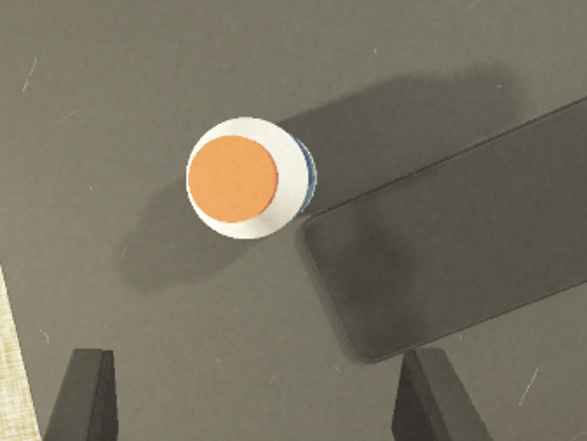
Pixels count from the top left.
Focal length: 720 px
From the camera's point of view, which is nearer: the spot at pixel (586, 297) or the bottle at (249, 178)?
bottle at (249, 178)
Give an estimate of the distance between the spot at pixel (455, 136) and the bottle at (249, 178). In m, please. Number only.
0.138
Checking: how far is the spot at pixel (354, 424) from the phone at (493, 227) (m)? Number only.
0.115
